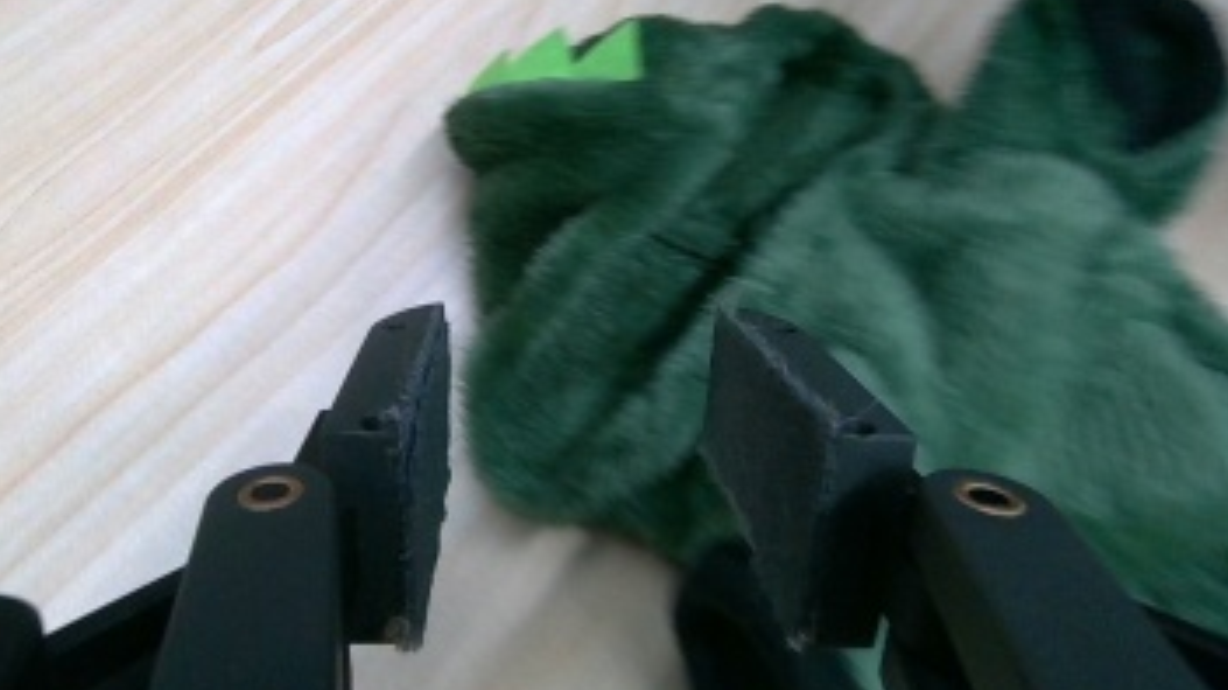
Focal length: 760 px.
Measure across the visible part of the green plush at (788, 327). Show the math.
Real size: about 13.4 cm
Endpoints: (473, 347), (1206, 301)
Apparent size = sqrt((1206 - 473)^2 + (347 - 301)^2) = 734 px
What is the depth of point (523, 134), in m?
0.16
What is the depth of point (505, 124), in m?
0.17
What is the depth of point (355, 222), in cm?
19.3
